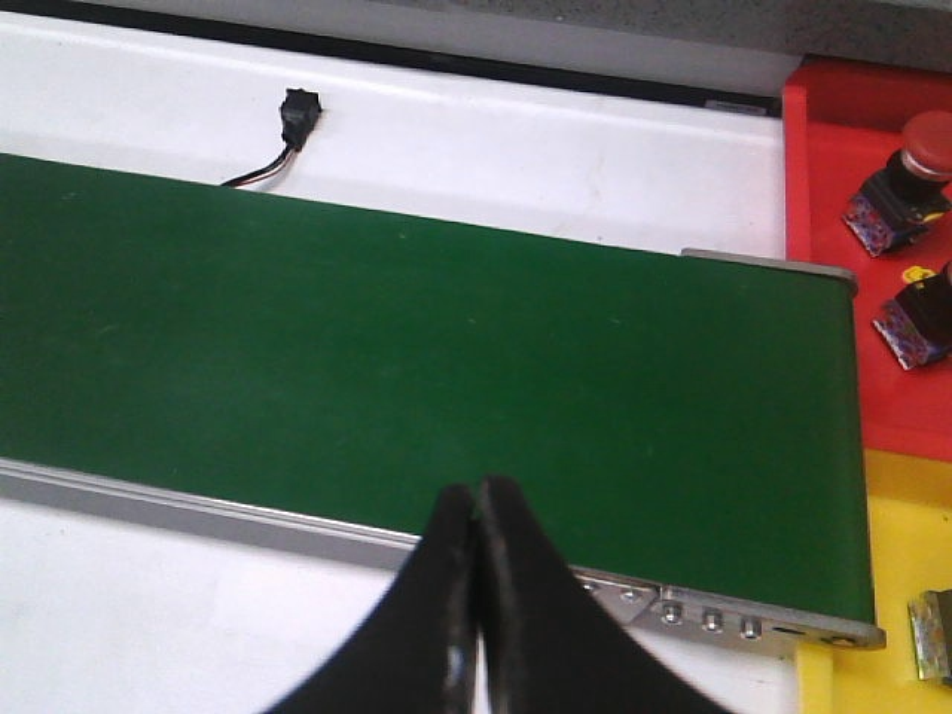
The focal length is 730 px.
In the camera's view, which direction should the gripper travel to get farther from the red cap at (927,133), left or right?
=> Left.
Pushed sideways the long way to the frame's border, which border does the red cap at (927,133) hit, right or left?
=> Left.
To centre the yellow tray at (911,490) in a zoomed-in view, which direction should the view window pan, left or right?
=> Right.
